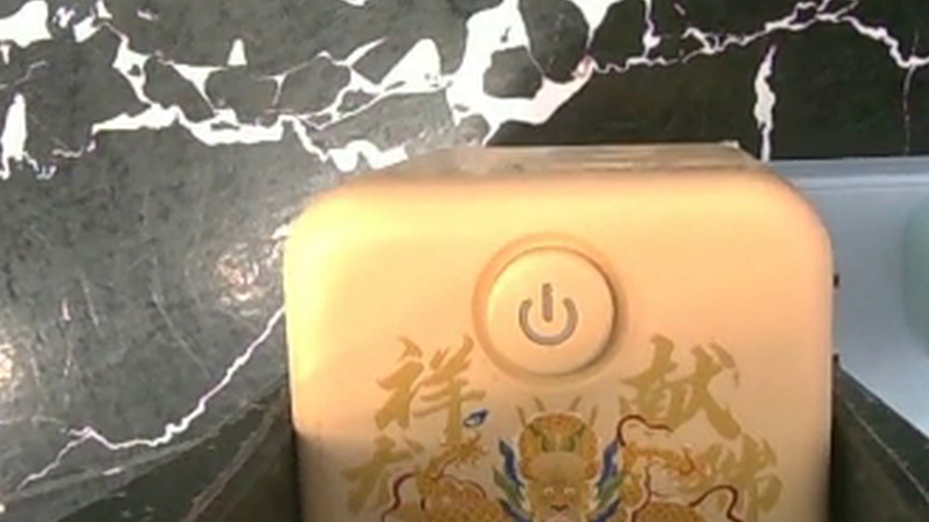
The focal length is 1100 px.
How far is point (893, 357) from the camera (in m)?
0.166
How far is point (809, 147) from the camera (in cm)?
18.9
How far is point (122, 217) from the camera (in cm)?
20.8
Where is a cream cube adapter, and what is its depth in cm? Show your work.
Location: (562, 352)
Endpoints: (296, 422), (829, 422)
Apparent size = 829 - 296 = 533 px
Actual size ≈ 5.3 cm
Depth = focal length · actual size / apparent size = 1100 · 5.3 / 533 = 10.9 cm
